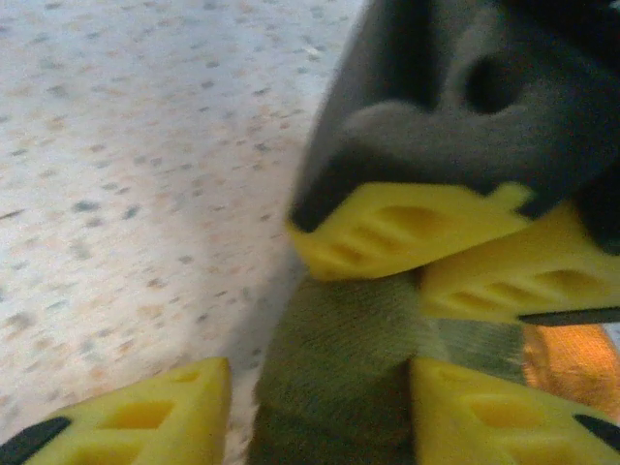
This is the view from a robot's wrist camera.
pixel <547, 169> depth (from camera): 38 mm
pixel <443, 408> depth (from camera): 68 mm
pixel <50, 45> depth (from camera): 100 mm
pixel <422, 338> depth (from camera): 90 mm
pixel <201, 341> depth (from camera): 101 mm
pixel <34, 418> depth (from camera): 81 mm
